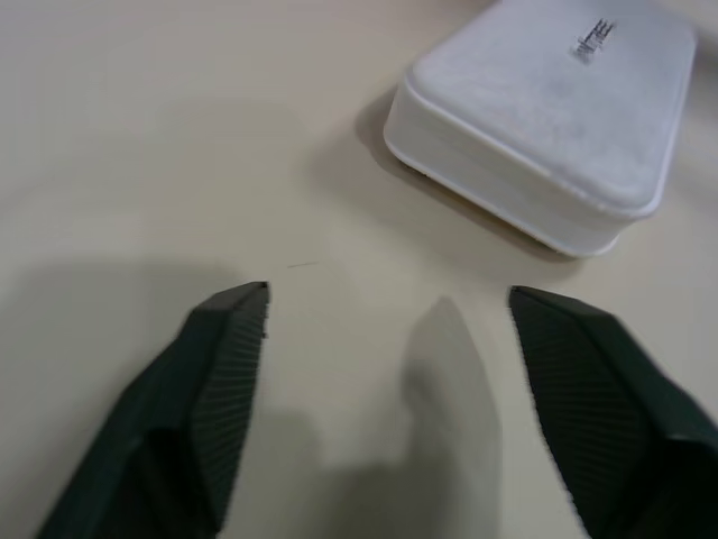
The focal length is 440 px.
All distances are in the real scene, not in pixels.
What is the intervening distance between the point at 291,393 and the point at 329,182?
0.224ft

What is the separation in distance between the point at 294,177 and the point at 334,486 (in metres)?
0.088

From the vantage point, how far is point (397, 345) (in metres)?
0.115

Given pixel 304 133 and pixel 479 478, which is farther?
pixel 304 133

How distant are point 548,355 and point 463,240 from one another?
6.2cm

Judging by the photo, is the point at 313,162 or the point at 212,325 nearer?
the point at 212,325

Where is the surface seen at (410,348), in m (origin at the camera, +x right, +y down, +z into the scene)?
(0.013, 0.020, 0.116)

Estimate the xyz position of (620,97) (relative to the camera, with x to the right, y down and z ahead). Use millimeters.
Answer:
(85, -56, 142)

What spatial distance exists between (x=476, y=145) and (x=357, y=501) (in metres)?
0.096

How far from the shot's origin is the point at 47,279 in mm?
106

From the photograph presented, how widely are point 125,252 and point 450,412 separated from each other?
92mm

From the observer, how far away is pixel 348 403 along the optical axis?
0.342 ft

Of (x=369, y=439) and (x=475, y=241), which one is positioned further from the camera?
(x=475, y=241)

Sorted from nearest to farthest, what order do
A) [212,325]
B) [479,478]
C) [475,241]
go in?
[212,325]
[479,478]
[475,241]

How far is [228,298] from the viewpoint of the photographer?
85 millimetres

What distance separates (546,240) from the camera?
0.448ft

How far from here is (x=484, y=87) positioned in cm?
12.7

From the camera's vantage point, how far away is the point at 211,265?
0.116 m

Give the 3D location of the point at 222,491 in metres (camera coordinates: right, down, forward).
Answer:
(-0.022, 0.035, 0.069)

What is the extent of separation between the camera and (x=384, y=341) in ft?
0.377

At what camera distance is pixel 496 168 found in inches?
4.99

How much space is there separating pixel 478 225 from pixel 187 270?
9.0cm

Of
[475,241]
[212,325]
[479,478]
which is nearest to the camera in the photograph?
[212,325]
